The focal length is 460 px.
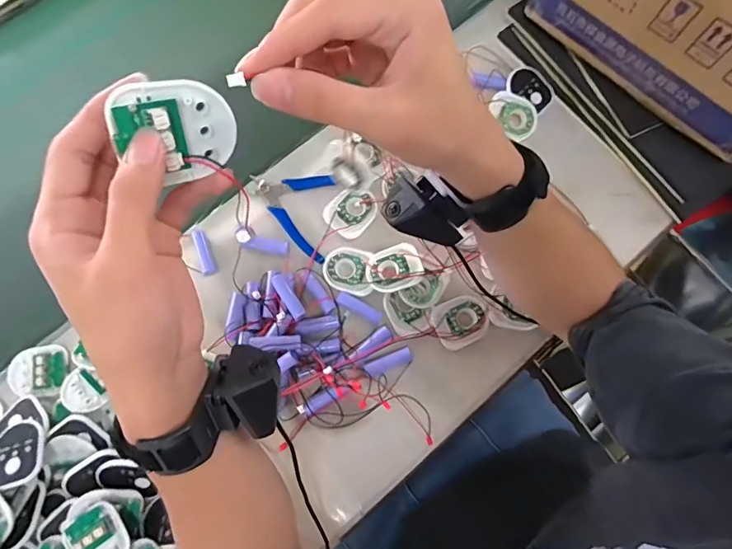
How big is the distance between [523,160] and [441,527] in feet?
1.46

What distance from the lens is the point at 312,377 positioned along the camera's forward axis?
45.9cm

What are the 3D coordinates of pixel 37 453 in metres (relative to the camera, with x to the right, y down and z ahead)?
(-0.295, 0.161, 0.414)

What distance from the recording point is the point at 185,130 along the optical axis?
0.23 m

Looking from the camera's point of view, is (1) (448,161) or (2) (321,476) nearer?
(1) (448,161)

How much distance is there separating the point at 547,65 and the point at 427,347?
36.0 centimetres

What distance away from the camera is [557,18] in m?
0.50

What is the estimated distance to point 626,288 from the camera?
37.4 cm

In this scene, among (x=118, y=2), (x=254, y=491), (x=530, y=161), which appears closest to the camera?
(x=530, y=161)

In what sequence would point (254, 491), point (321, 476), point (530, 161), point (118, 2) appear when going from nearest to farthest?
point (530, 161) < point (254, 491) < point (321, 476) < point (118, 2)

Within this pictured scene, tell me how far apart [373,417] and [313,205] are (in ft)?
0.77

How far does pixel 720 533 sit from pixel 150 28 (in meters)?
0.81

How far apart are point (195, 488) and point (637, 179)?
531mm

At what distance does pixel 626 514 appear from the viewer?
16.53 inches

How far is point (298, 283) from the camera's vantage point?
48.7cm

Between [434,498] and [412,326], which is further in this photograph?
[434,498]

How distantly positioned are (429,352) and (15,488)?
1.296 feet

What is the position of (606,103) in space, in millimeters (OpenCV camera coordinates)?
(270, -192, 518)

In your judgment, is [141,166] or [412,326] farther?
[412,326]

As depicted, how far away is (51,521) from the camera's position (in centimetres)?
40.8

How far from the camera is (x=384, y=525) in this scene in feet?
1.83

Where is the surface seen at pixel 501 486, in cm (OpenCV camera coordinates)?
(15.8, 24.8, 53.8)

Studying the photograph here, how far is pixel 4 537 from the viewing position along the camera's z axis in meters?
0.39
